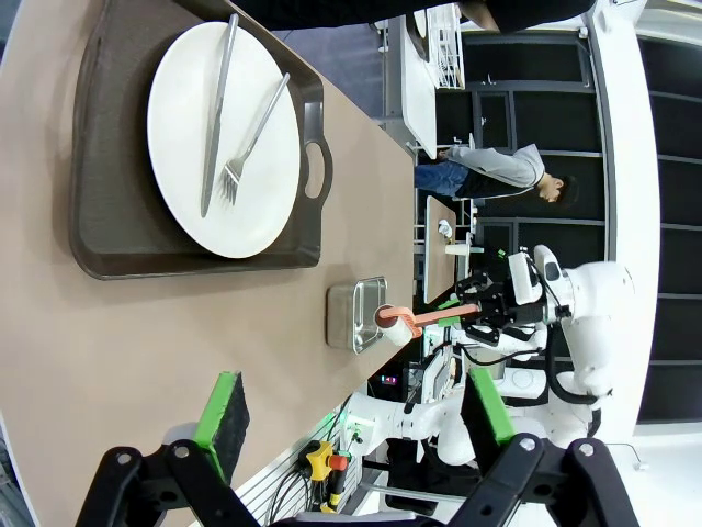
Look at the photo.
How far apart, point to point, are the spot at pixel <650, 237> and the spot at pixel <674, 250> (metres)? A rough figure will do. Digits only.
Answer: 0.4
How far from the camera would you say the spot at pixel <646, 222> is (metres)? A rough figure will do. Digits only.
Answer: 3.6
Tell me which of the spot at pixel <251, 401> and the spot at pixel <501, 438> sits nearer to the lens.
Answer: spot at pixel <501, 438>
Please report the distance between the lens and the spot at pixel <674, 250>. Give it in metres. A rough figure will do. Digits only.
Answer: 3.6
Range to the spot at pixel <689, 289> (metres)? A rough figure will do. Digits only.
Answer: 3.6
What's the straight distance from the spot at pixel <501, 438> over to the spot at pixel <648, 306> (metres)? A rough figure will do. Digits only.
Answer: 5.0
